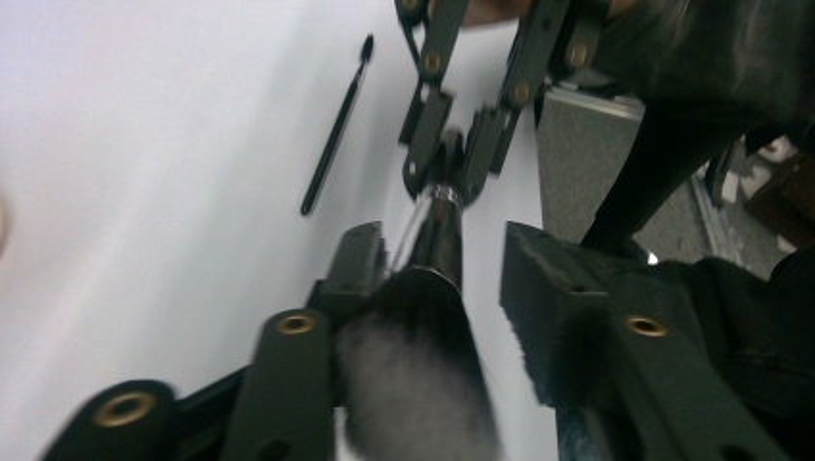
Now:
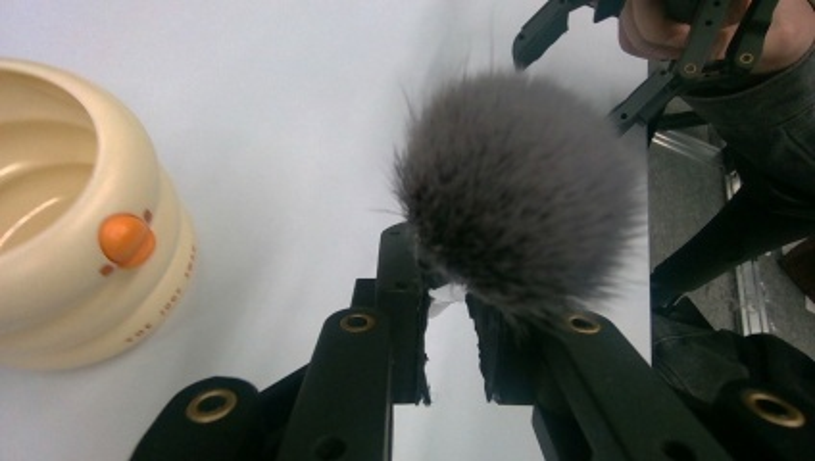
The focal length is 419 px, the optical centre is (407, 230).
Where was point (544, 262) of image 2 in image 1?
moved
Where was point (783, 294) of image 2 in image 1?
[755, 237]
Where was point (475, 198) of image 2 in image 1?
moved
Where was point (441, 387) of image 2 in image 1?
hidden
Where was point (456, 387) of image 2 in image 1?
hidden
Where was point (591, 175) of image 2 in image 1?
moved
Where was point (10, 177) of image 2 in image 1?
out of view
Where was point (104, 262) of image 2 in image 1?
out of view
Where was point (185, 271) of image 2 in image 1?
out of view
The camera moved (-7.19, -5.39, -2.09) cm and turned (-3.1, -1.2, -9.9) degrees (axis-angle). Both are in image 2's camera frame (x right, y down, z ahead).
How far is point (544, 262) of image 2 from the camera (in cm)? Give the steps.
In image 1: it moved, so can't triangulate
Depth by eye: about 6.8 cm
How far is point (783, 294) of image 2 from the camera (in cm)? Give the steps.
In image 1: (755, 237)
Lens distortion: small
Corrected for the turn = (755, 237) rotated by (3.1, 1.2, 9.9) degrees = (764, 276)
Parallax in x = 764 - 783 = -19 px
Pixels from centre = 764 - 407 = 357 px
Depth = (focal length * move right - pixels from centre * move ahead) / parallax = (419 * (-7.19) - 357 * (-2.09)) / (-19) = (-3012.61 - (-746.13)) / (-19) = -2266.48 / (-19) = 119.3 cm
